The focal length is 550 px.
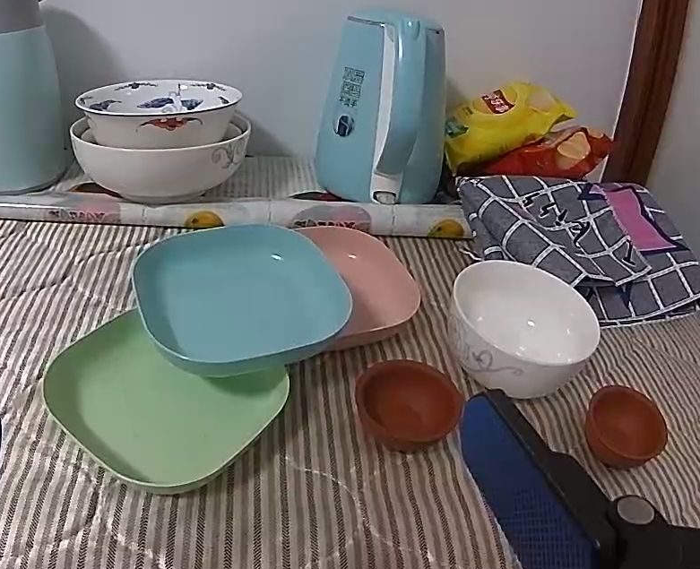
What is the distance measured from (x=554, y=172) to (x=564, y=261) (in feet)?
0.573

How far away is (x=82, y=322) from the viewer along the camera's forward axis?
1.303ft

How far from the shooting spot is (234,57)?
619mm

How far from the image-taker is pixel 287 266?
41.8cm

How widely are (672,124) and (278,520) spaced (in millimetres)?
757

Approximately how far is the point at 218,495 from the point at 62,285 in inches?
9.57

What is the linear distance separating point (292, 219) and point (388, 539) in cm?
32.5

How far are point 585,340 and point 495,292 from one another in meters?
0.089

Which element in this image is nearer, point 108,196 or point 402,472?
point 402,472

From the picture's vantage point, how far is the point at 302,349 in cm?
33.4

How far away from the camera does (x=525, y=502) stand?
0.300 ft

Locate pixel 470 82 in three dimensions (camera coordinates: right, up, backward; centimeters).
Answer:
(17.1, 26.4, -69.8)

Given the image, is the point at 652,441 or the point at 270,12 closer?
the point at 652,441

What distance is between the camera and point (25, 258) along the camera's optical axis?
44.5cm

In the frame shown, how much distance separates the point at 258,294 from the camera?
40.0 cm

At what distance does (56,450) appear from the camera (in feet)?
0.990

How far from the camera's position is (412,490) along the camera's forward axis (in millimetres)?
332

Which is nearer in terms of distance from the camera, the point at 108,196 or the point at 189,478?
the point at 189,478

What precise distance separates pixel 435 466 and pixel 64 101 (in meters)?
0.595

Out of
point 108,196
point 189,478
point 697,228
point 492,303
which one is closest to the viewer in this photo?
point 189,478

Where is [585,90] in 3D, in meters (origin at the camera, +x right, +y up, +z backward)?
(0.365, 0.273, -0.738)

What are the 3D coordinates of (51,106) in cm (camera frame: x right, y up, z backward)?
(-32.3, 19.5, -51.8)

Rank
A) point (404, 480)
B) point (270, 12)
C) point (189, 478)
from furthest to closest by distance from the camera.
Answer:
point (270, 12)
point (404, 480)
point (189, 478)
